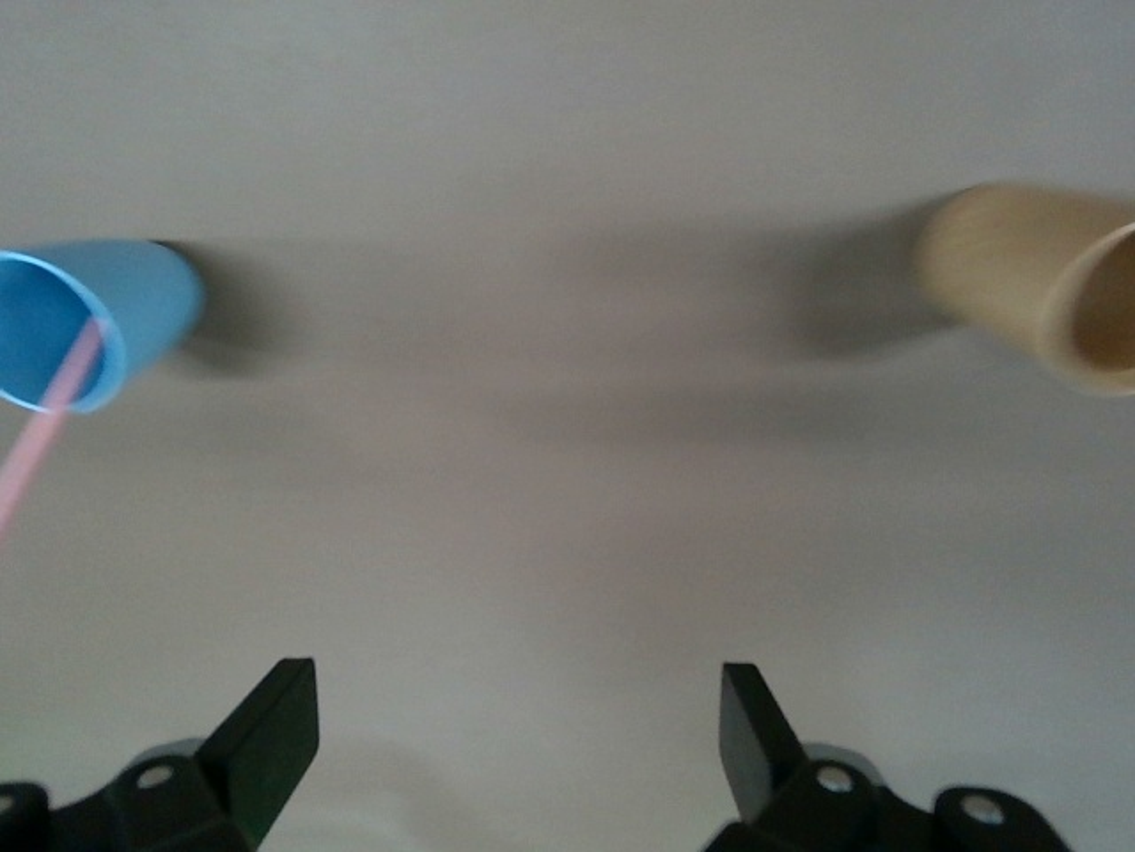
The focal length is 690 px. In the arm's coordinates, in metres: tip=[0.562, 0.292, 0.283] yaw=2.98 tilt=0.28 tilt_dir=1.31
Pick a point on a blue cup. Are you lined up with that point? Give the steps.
Blue cup: at (135, 284)
Where the gripper would land: (561, 346)
Gap right in the image ≈ -0.216 m
Gap up in the image ≈ 0.054 m
Image right, in the arm's axes = (cos(yaw), sin(yaw)) = (cos(2.98), sin(2.98)) = (-0.987, 0.161)
Image up, in the arm's axes = (-sin(yaw), cos(yaw)) = (-0.161, -0.987)
Move = gap right × image right + gap up × image up = -0.216 × (-0.987, 0.161) + 0.054 × (-0.161, -0.987) = (0.204, -0.088) m
Goal = tip + move = (0.562, 0.292) + (0.204, -0.088) = (0.766, 0.204) m
Length of the move = √(0.204² + (-0.088)²) = 0.222 m
Lined up (within 0.02 m)? 0.222 ≥ 0.02, so no
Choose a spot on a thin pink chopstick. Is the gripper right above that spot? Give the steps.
Thin pink chopstick: at (38, 439)
Where the gripper would land: (561, 346)
Gap right in the image ≈ -0.207 m
Gap up in the image ≈ 0.011 m (as if seen from straight overhead; perspective puts the point's pixel below the landing spot)
Image right, in the arm's axes = (cos(yaw), sin(yaw)) = (cos(2.98), sin(2.98)) = (-0.987, 0.161)
Image up, in the arm's axes = (-sin(yaw), cos(yaw)) = (-0.161, -0.987)
Move = gap right × image right + gap up × image up = -0.207 × (-0.987, 0.161) + 0.011 × (-0.161, -0.987) = (0.203, -0.044) m
Goal = tip + move = (0.562, 0.292) + (0.203, -0.044) = (0.765, 0.248) m
Length of the move = √(0.203² + (-0.044)²) = 0.208 m
Lined up (within 0.02 m)? 0.208 ≥ 0.02, so no
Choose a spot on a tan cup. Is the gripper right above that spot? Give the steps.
Tan cup: at (1025, 261)
Where the gripper would land: (561, 346)
Gap right in the image ≈ 0.217 m
Gap up in the image ≈ 0.066 m
Image right, in the arm's axes = (cos(yaw), sin(yaw)) = (cos(2.98), sin(2.98)) = (-0.987, 0.161)
Image up, in the arm's axes = (-sin(yaw), cos(yaw)) = (-0.161, -0.987)
Move = gap right × image right + gap up × image up = 0.217 × (-0.987, 0.161) + 0.066 × (-0.161, -0.987) = (-0.225, -0.030) m
Goal = tip + move = (0.562, 0.292) + (-0.225, -0.030) = (0.337, 0.262) m
Length of the move = √((-0.225)² + (-0.030)²) = 0.227 m
Lined up (within 0.02 m)? 0.227 ≥ 0.02, so no
